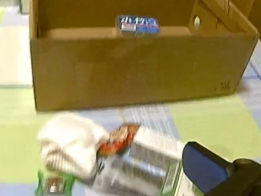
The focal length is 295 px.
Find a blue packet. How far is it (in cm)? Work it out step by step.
Pixel: (137, 24)
Edge pixels: (116, 23), (159, 27)
Apparent size = sqrt((159 - 116)^2 + (27 - 23)^2) = 43 px
True size ≈ 8.3 cm
Distance from the camera = focal length * true size / apparent size = 295 * 8.3 / 43 = 56.9 cm
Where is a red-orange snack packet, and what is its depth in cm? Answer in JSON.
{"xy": [119, 138], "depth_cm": 37.0}
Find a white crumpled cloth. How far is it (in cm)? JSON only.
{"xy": [69, 148], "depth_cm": 32.8}
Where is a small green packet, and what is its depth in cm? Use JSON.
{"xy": [54, 185], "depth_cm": 32.5}
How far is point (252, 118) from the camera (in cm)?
43.5
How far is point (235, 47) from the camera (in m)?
0.394
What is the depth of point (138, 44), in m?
0.361
